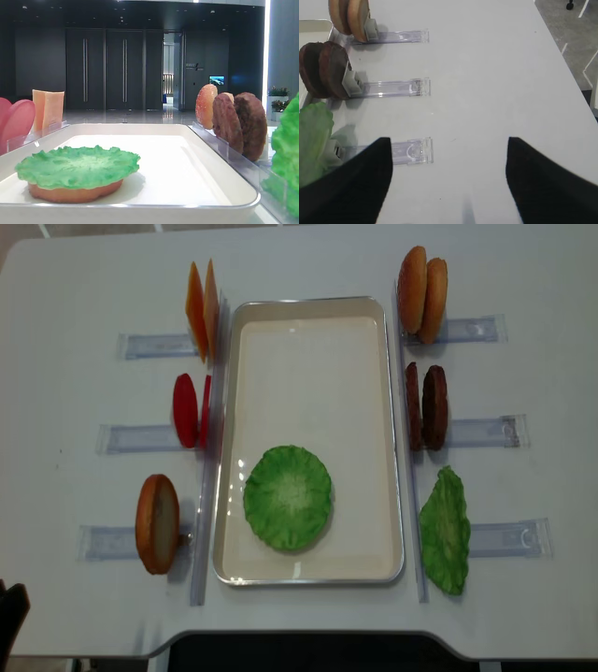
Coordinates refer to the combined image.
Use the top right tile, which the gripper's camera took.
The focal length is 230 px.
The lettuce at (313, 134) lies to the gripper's left.
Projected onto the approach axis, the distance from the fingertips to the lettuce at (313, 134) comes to 13.4 centimetres.
